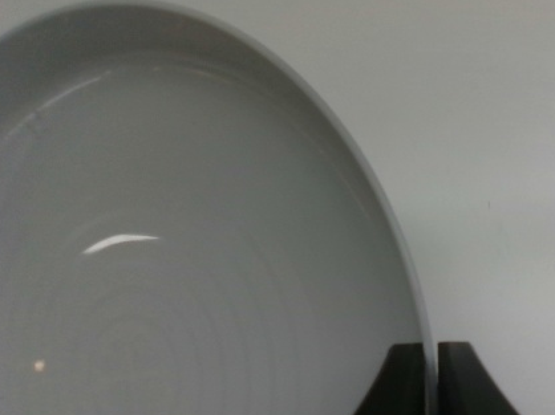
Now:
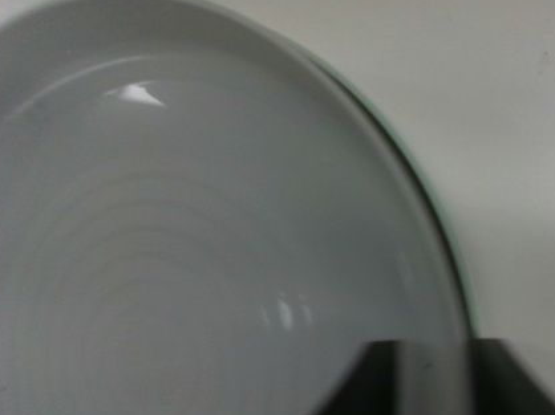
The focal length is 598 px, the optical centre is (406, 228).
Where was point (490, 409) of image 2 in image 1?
on the gripper
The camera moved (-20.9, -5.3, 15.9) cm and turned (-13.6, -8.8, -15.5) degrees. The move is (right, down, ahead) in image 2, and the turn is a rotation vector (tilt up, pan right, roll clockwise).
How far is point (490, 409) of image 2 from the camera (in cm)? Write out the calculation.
Same point in image 1: it moves with the camera, so can't triangulate
Estimated depth ~ 10.7 cm
